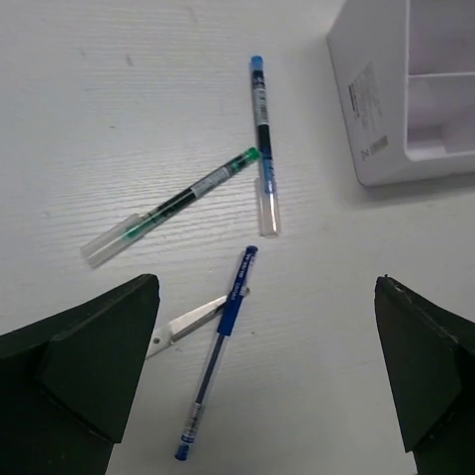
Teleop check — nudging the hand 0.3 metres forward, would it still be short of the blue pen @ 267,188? no
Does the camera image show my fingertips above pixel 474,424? yes
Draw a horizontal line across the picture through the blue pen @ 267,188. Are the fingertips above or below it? below
